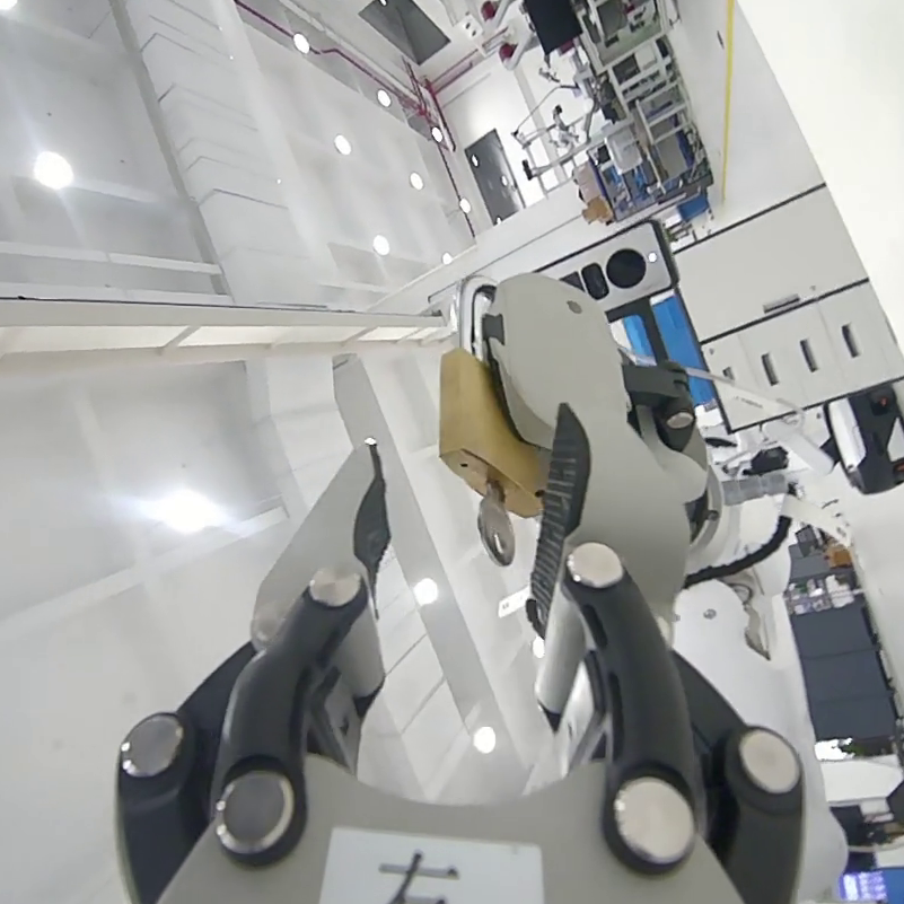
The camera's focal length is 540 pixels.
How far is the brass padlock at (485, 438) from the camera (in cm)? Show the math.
True size: about 2.5 cm
Edges: (446, 463), (511, 422)
Size in pixels = sqrt((511 - 446)^2 + (463 - 422)^2) = 77 px
Depth = focal length * true size / size in pixels = 540 * 2.5 / 77 = 17.5 cm
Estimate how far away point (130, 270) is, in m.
3.48
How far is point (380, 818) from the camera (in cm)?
6.8
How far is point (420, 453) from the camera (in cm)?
521.0
